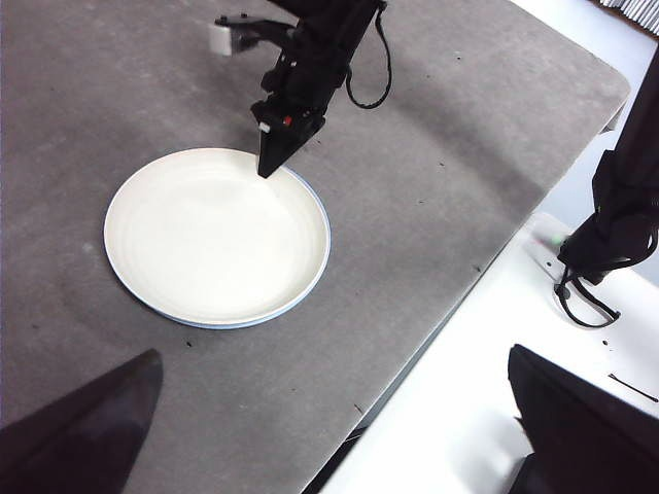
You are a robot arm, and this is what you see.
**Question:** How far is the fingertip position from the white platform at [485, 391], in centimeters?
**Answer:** Around 37.2 centimeters.

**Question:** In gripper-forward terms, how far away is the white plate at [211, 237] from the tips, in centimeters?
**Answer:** Around 34.1 centimeters.

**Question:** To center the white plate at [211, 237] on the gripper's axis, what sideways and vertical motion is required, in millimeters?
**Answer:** Left 128 millimeters, then down 85 millimeters.

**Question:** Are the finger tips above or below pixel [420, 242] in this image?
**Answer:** Below.

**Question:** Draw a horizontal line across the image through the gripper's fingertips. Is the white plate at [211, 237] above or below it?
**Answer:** Above.

